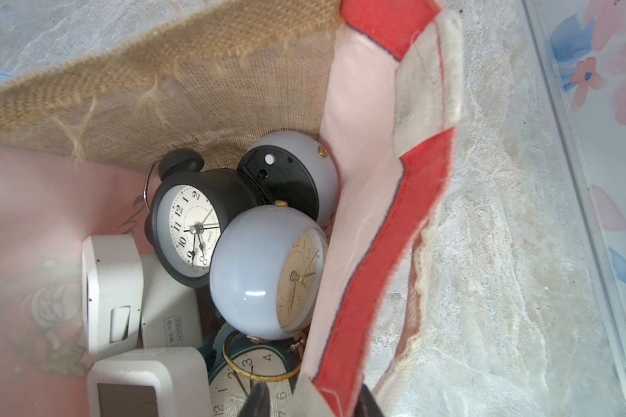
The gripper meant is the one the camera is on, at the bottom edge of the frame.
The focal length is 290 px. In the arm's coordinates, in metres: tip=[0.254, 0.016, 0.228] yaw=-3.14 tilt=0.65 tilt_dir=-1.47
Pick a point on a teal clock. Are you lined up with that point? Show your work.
Teal clock: pixel (268, 362)
Where the gripper would land, going straight down: (321, 399)
Error right in the picture ≈ -0.047 m
Error up in the picture ≈ -0.015 m (measured parallel to the ground, though from here the point appears above the landing spot)
Picture right, in the arm's axes = (cos(yaw), sin(yaw)) = (cos(-3.14), sin(-3.14)) = (-1.000, -0.002)
Picture up, in the arm's axes = (-sin(yaw), cos(yaw)) = (0.002, -1.000)
Move = error right × picture right + error up × picture up = -0.047 × (-1.000, -0.002) + (-0.015) × (0.002, -1.000) = (0.047, 0.015) m
New position = tip + move = (0.254, 0.016) + (0.047, 0.015) = (0.301, 0.031) m
Distance to move = √(0.047² + 0.015²) = 0.049 m
Lined up (within 0.02 m)? 0.049 ≥ 0.02, so no
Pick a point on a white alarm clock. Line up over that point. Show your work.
White alarm clock: pixel (268, 257)
Where the gripper would land, going straight down: (321, 399)
Error right in the picture ≈ -0.040 m
Error up in the picture ≈ 0.052 m
Picture right, in the arm's axes = (cos(yaw), sin(yaw)) = (cos(-3.14), sin(-3.14)) = (-1.000, -0.002)
Picture up, in the arm's axes = (-sin(yaw), cos(yaw)) = (0.002, -1.000)
Move = error right × picture right + error up × picture up = -0.040 × (-1.000, -0.002) + 0.052 × (0.002, -1.000) = (0.040, -0.052) m
New position = tip + move = (0.254, 0.016) + (0.040, -0.052) = (0.294, -0.036) m
Distance to move = √(0.040² + (-0.052)²) = 0.066 m
Lined up before moving (within 0.02 m)? 0.066 ≥ 0.02, so no
